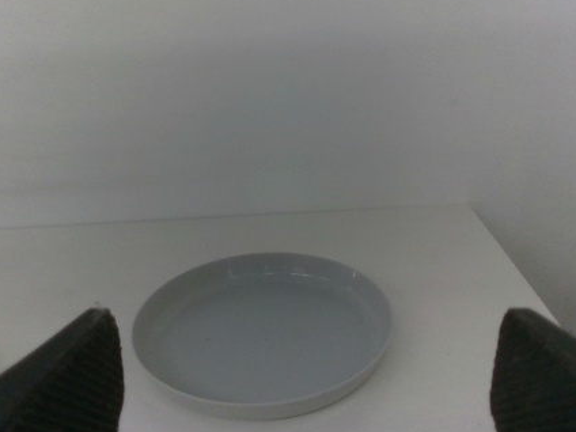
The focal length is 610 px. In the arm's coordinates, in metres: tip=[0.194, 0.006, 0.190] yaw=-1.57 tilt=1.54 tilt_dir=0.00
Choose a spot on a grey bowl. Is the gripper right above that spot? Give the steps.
Grey bowl: pixel (265, 333)
Going straight down, the gripper lands: below the picture
Gap right in the picture ≈ -0.019 m
Gap up in the picture ≈ 0.285 m
Picture right, in the arm's axes = (cos(yaw), sin(yaw)) = (cos(-1.57), sin(-1.57)) = (0.001, -1.000)
Picture up, in the arm's axes = (-sin(yaw), cos(yaw)) = (1.000, 0.001)
Move = gap right × picture right + gap up × picture up = -0.019 × (0.001, -1.000) + 0.285 × (1.000, 0.001) = (0.285, 0.019) m
Goal = tip + move = (0.194, 0.006) + (0.285, 0.019) = (0.479, 0.025) m
Length of the move = √(0.285² + 0.019²) = 0.286 m
Lined up (within 0.02 m)? 0.286 ≥ 0.02, so no
